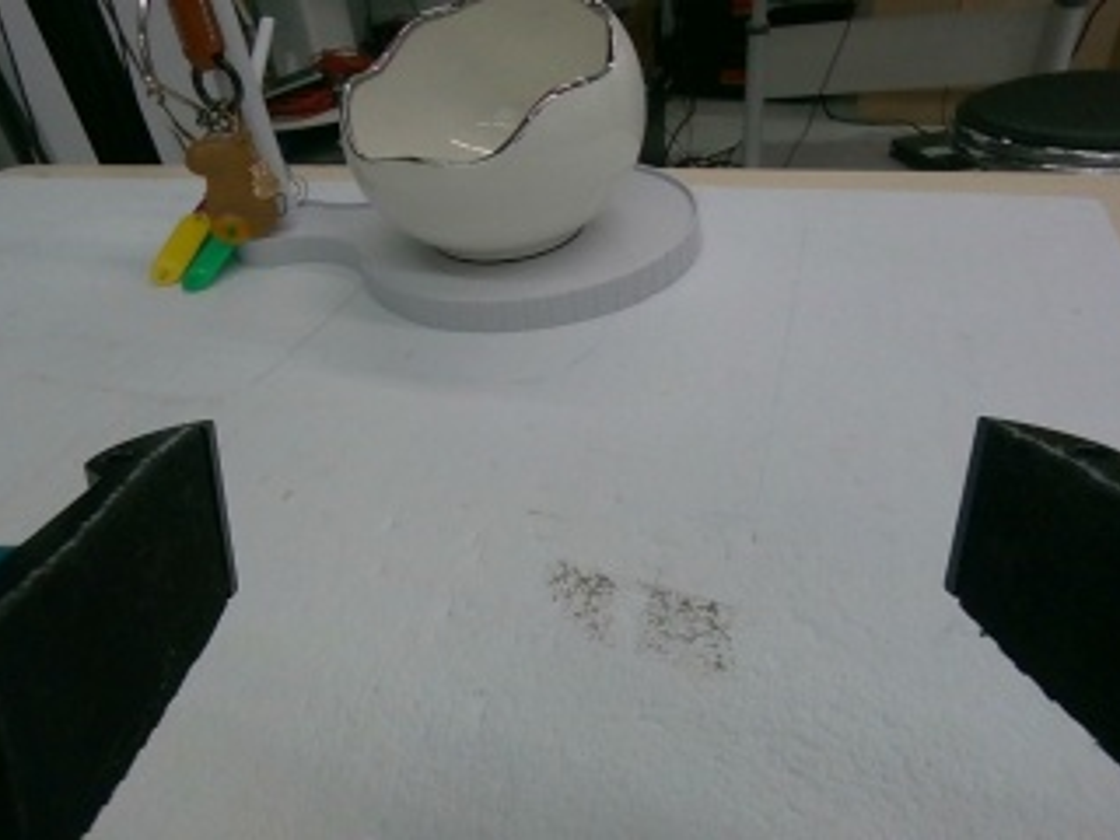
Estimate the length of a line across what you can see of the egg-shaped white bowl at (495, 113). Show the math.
Real size ≈ 13.0 cm
Opposite edges: (344, 131), (642, 131)
Apparent size = 642 - 344 = 298 px
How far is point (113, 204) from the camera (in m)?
0.54
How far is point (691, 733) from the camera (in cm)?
17.1
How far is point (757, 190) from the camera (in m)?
0.41
